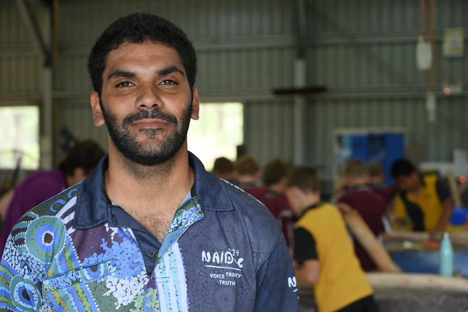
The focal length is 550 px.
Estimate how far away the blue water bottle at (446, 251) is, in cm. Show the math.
Opposite edges: (446, 231), (446, 276)
Actual span ≈ 27.3 cm
Span in pixels = 276 − 231 = 45 px
Depth = focal length × actual span ÷ span in pixels = 550 × 27.3 ÷ 45 = 333.7 cm
